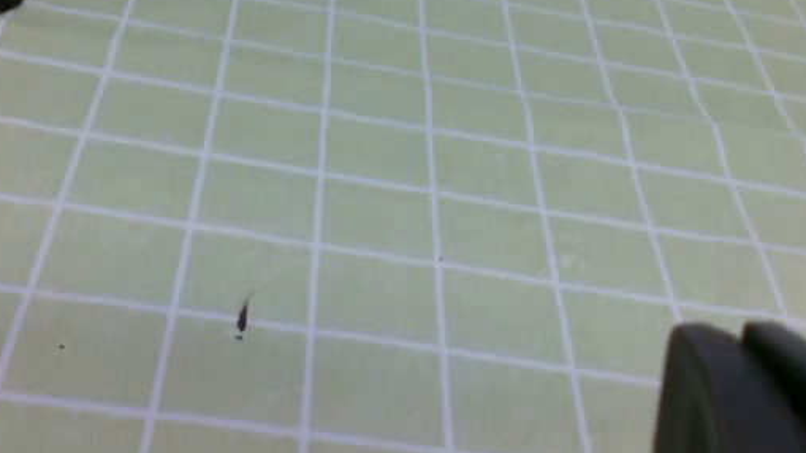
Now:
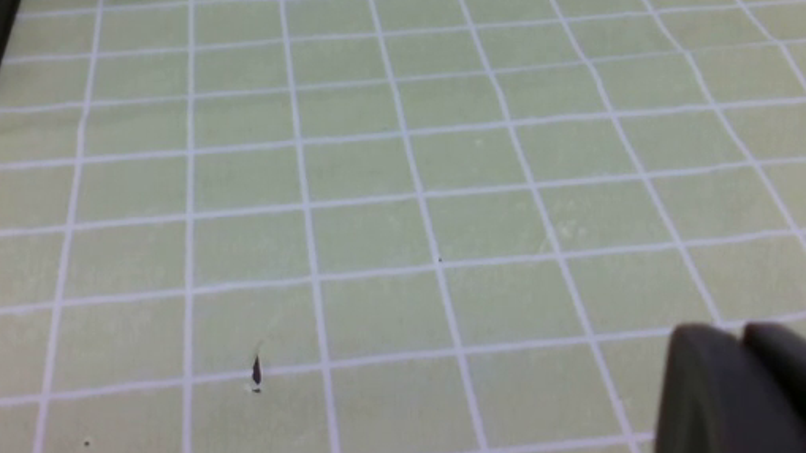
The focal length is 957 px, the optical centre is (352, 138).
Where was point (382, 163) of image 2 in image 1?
[402, 152]
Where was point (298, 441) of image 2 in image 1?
[270, 396]
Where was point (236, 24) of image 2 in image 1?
out of view
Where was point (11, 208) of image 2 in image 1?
[30, 100]
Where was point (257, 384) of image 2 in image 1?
[240, 331]
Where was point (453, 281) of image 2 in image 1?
[449, 282]
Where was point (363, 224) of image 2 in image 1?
[373, 205]
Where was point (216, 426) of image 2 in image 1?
[192, 362]
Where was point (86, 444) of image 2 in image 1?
[60, 347]
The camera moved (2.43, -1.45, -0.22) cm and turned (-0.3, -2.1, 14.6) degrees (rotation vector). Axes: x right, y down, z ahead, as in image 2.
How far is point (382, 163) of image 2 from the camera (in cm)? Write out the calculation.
In image 1: (402, 152)
Lens distortion: small
Corrected for the turn = (402, 152) rotated by (0.3, 2.1, -14.6) degrees = (438, 130)
Parallax in x = 438 - 382 = 56 px
Pixels from centre = 438 - 352 = 86 px
Depth = (focal length * move right - pixels from centre * move ahead) / parallax = (957 * 2.43 - 86 * (-0.22)) / 56 = (2325.51 - (-18.92)) / 56 = 2344.43 / 56 = 41.9 cm
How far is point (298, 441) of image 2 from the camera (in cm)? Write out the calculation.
In image 1: (270, 396)
Lens distortion: small
Corrected for the turn = (270, 396) rotated by (0.3, 2.1, -14.6) degrees = (372, 398)
Parallax in x = 372 - 298 = 74 px
Pixels from centre = 372 - 352 = 20 px
Depth = (focal length * move right - pixels from centre * move ahead) / parallax = (957 * 2.43 - 20 * (-0.22)) / 74 = (2325.51 - (-4.4)) / 74 = 2329.91 / 74 = 31.5 cm
